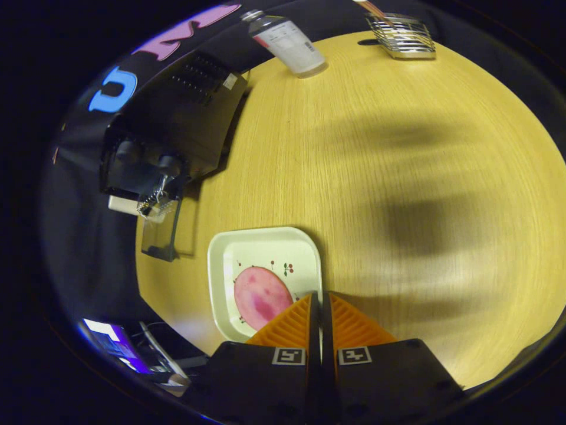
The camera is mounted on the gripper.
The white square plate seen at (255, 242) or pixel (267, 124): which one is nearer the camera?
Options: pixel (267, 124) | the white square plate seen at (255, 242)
the white square plate seen at (255, 242)
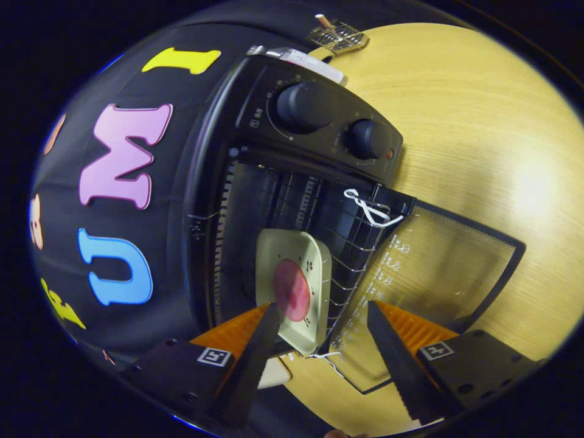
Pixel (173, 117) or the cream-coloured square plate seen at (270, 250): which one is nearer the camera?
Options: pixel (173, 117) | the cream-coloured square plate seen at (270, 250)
the cream-coloured square plate seen at (270, 250)
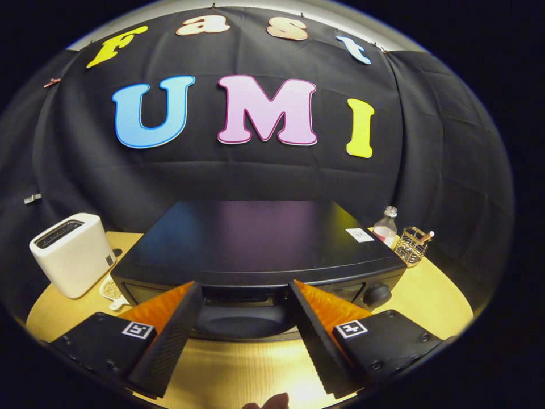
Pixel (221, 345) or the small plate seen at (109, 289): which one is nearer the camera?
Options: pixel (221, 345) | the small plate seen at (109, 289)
pixel (221, 345)
